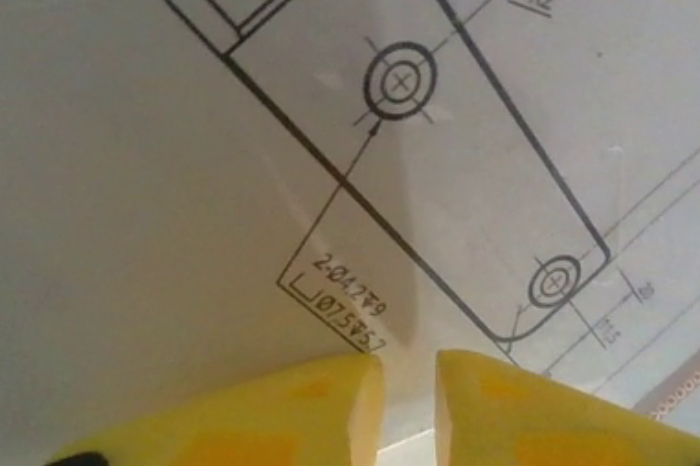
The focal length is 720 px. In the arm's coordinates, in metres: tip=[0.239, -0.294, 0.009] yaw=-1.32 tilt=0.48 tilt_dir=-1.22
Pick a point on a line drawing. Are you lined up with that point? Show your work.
Line drawing: at (417, 54)
Spot straight below the gripper: (399, 380)
Offset right in the image ≈ 0.001 m
Offset up in the image ≈ 0.045 m
Image right, in the arm's axes = (cos(yaw), sin(yaw)) = (cos(-1.32), sin(-1.32)) = (0.248, -0.969)
Image up, in the arm's axes = (-sin(yaw), cos(yaw)) = (0.969, 0.248)
Move = offset right * image right + offset up * image up = 0.001 * (0.248, -0.969) + 0.045 * (0.969, 0.248) = (0.044, 0.010) m
Target = tip + move = (0.239, -0.294) + (0.044, 0.010) = (0.283, -0.284) m
Length of the move = sqrt(0.044^2 + 0.010^2) = 0.045 m
Lined up (within 0.02 m)? 0.045 >= 0.02, so no
